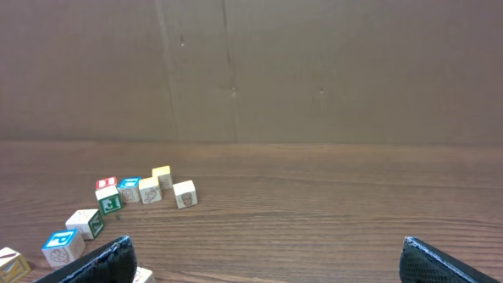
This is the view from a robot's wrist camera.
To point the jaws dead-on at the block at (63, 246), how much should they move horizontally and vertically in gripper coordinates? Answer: 244 millimetres left, 168 millimetres down
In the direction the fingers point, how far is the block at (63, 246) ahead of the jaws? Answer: 177 millimetres
